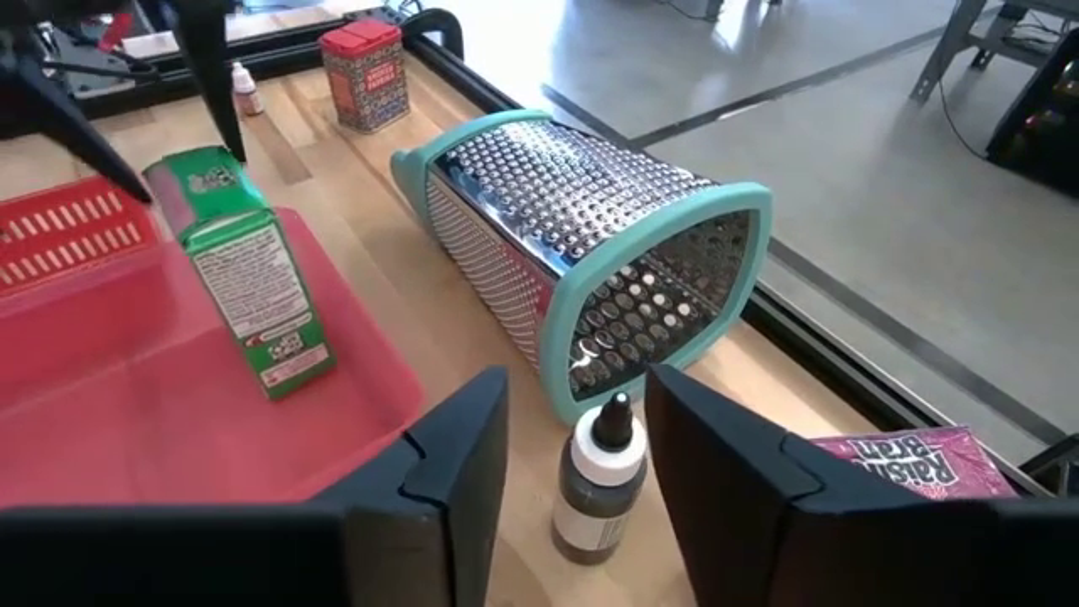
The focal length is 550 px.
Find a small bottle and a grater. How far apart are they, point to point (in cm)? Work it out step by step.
Small bottle: pixel (601, 469), depth ≈ 20.0 cm
Grater: pixel (604, 245), depth ≈ 24.2 cm
Difference across the image ≈ 8.6 cm
Depth difference = 24.2 - 20.0 = 4.2 cm
Straight-line distance = √(difference across the image² + depth difference²) = √(8.6² + 4.2²) = 9.6 cm
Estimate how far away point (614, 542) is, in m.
0.250
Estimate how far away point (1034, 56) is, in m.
2.302
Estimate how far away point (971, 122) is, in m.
2.393
